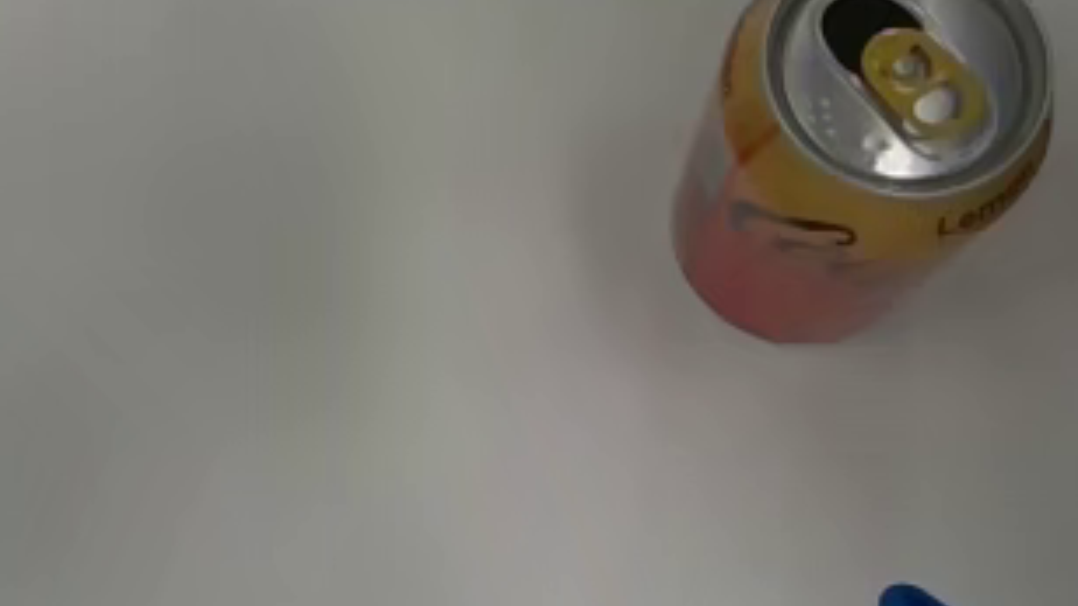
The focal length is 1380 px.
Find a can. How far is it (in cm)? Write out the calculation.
Position in the image: (862, 152)
Edge pixels: (749, 9), (948, 254)
Apparent size = sqrt((948 - 749)^2 + (254 - 9)^2) = 316 px
True size ≈ 6.3 cm
Distance = focal length * true size / apparent size = 1380 * 6.3 / 316 = 27.5 cm
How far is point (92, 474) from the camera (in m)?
0.381
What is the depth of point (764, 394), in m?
0.367
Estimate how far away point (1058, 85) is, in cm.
38.2
